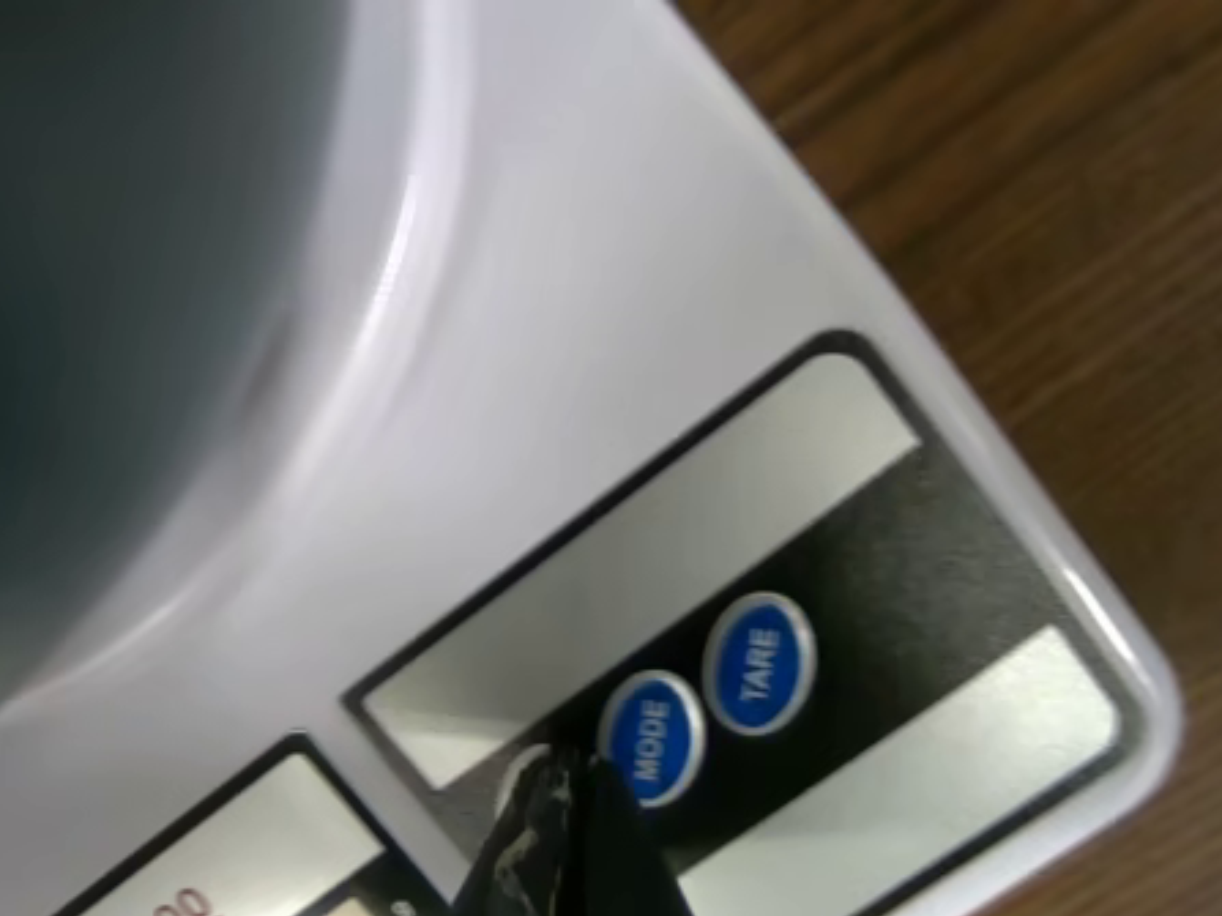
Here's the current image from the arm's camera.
The vector from the scale seen at (630, 438) to the blue TARE button seen at (764, 638) has a length of 2.5 centimeters.
Side to side, the width of the blue TARE button seen at (764, 638) is about 1.1 centimeters.
The scale seen at (630, 438) sits 9.3 centimeters from the camera.
